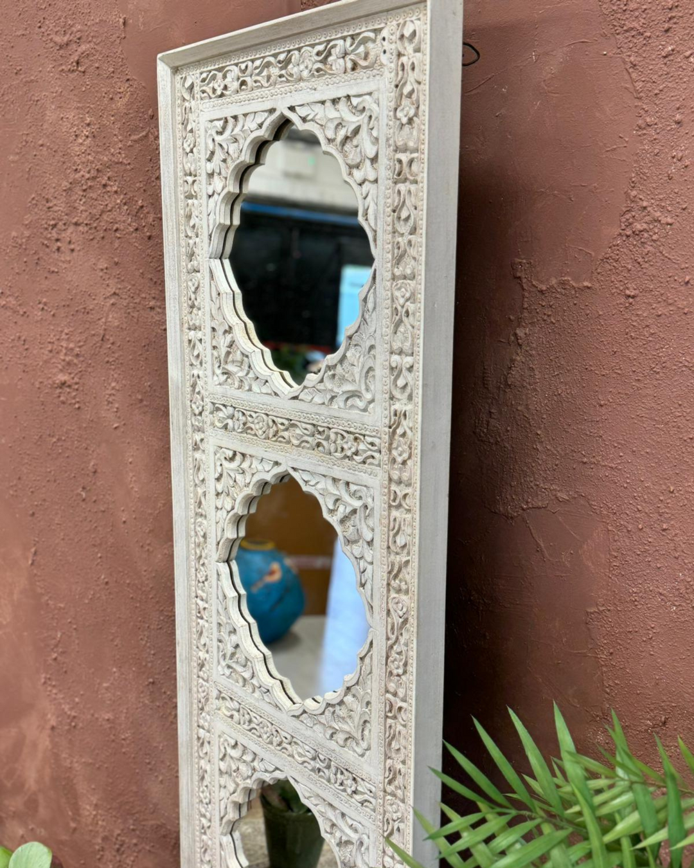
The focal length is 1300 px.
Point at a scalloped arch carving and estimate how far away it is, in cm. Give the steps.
Location: (223, 220)
Endpoints: (290, 106), (290, 397)
Size in the image = 397 - 106 = 291 px
Physical size ~ 26.0 cm
Distance from the camera = focal length * physical size / size in the image = 1300 * 26.0 / 291 = 116.2 cm
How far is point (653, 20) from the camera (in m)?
1.061
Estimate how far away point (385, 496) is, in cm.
111.1
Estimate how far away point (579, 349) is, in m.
1.119
